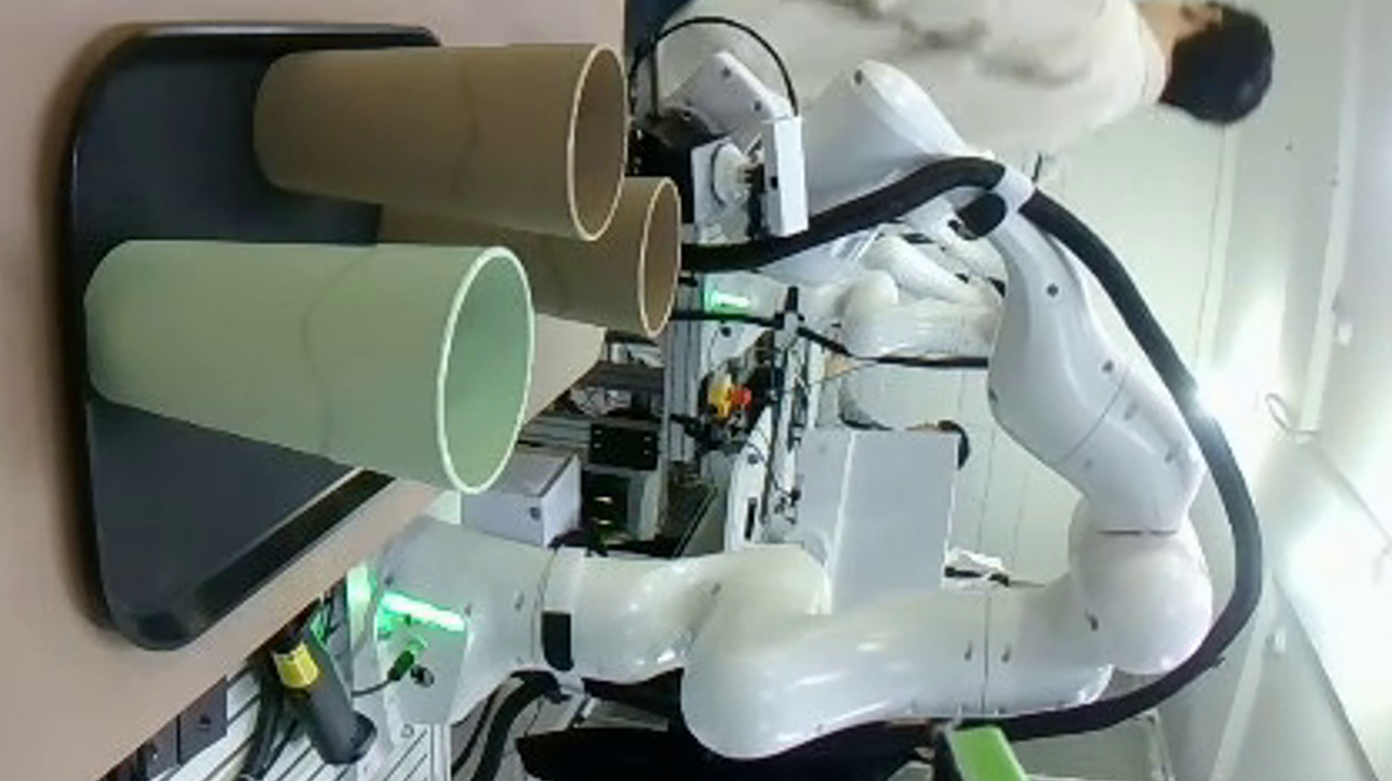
**Question:** To push the pale mint-green matte tapered tumbler off the farther of the photo's left and right edges, which side of it do I poke, left or right?
**Answer:** left

**Question:** Which side of the image is free of the brown cup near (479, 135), right or left?
**Answer:** right

**Question:** Which half of a mirrored copy of this photo contains the brown cup, right or left?
**Answer:** right

